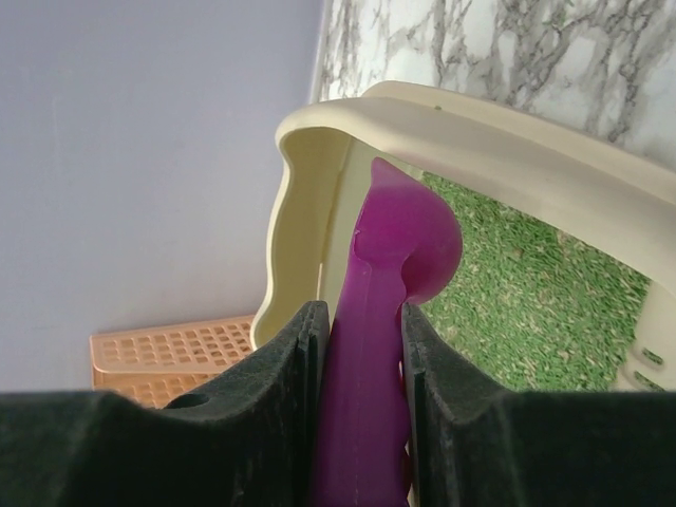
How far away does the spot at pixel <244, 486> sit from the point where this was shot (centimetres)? approximately 6.1 centimetres
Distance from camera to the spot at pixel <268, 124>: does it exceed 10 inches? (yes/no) yes
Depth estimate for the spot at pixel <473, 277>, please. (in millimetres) approximately 383 millimetres
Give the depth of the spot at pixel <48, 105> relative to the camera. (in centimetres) approximately 53.3 centimetres
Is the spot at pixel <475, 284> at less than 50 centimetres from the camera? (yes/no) yes
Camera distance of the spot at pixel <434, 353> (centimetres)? approximately 9.8 centimetres
